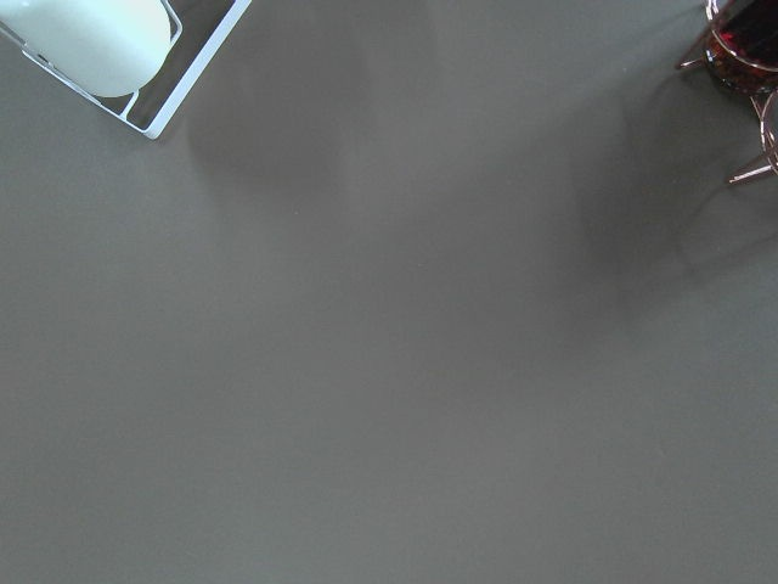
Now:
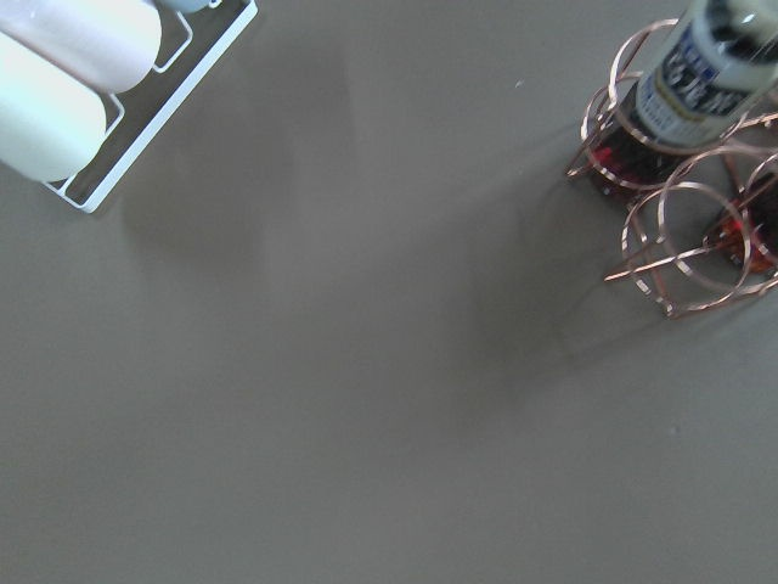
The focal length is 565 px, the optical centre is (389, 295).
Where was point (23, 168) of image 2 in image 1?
[88, 81]
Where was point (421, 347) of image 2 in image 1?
[521, 267]
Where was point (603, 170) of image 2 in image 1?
[732, 53]
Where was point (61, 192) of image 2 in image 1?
[122, 117]
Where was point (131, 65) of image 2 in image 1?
out of view
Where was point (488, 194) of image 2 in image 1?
[589, 94]
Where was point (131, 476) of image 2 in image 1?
[218, 414]
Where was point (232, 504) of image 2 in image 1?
[326, 440]
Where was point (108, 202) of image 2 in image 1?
[172, 127]
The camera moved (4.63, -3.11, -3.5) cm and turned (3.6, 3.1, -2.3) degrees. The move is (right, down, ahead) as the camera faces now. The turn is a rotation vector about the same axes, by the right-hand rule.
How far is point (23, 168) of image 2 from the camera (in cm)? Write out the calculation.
Match in image 1: (88, 81)
Lens distortion: small
Corrected for the turn = (88, 81) rotated by (-3.6, -3.1, 2.3) degrees = (63, 102)
Disparity in y = 102 − 168 = -66 px
Pixels from centre = 102 − 295 = -193 px
Depth = (focal length × move down − pixels from centre × move ahead) ÷ disparity = (565 × (-3.11) − (-193) × (-3.5)) ÷ (-66) = (-1757.15 − 675.5) ÷ (-66) = -2432.65 ÷ (-66) = 36.9 cm
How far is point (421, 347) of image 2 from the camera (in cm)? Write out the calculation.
Match in image 1: (521, 267)
Lens distortion: small
Corrected for the turn = (521, 267) rotated by (-3.6, -3.1, 2.3) degrees = (489, 307)
Disparity in x = 489 − 421 = 68 px
Pixels from centre = 489 − 389 = 100 px
Depth = (focal length × move right − pixels from centre × move ahead) ÷ disparity = (565 × 4.63 − 100 × (-3.5)) ÷ 68 = (2615.95 − (-350)) ÷ 68 = 2965.95 ÷ 68 = 43.6 cm
